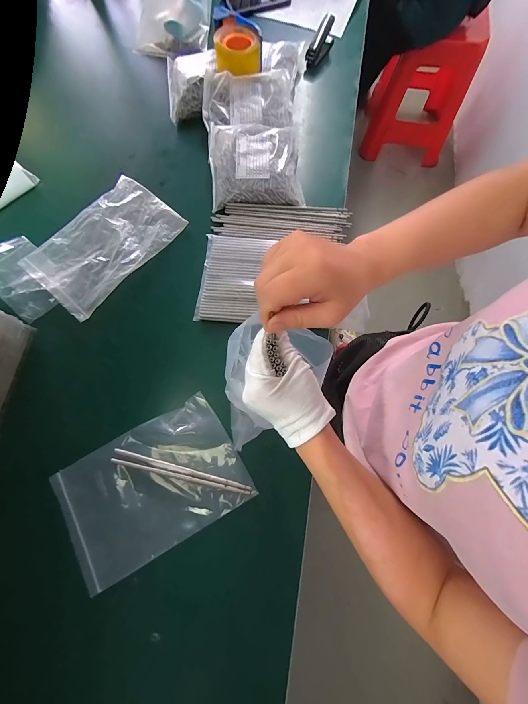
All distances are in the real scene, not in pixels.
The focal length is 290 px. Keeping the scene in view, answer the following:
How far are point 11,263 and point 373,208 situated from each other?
1.60m

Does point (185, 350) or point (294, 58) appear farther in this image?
point (294, 58)

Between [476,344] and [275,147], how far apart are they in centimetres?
57.6

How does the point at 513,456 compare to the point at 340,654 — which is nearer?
the point at 513,456

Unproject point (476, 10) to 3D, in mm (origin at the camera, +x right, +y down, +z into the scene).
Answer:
(739, -1187, 1008)

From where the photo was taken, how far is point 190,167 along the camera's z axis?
62.2cm

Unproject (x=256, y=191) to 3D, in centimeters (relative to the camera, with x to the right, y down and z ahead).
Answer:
(-1.5, -32.5, 58.7)

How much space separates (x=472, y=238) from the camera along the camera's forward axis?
284 millimetres

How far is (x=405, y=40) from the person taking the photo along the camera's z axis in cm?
111.0

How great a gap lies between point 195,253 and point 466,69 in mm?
1347

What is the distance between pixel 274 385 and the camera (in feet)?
0.89

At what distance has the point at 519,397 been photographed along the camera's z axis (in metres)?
0.17

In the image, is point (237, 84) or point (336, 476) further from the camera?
point (237, 84)

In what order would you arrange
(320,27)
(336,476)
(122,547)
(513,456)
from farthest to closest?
(320,27), (122,547), (336,476), (513,456)

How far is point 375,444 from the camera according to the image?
32.8cm

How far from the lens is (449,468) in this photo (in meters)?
0.19

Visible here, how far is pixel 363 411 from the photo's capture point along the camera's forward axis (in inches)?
14.70

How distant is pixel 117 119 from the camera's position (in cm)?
67.3

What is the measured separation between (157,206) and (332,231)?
0.37 m

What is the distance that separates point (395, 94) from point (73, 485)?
1.75 meters

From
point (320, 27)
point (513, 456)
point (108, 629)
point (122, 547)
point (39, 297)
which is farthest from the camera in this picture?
point (108, 629)

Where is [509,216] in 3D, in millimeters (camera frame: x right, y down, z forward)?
(228, -126, 269)

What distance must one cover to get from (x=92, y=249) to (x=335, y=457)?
60.6cm
